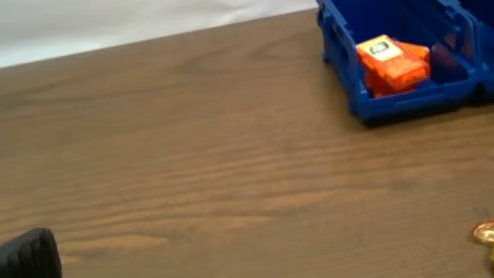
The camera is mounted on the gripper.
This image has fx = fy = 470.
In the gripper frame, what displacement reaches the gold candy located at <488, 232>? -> right: 5 inches, then down: 5 inches, then forward: 6 inches
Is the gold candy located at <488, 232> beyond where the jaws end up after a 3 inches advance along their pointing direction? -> yes
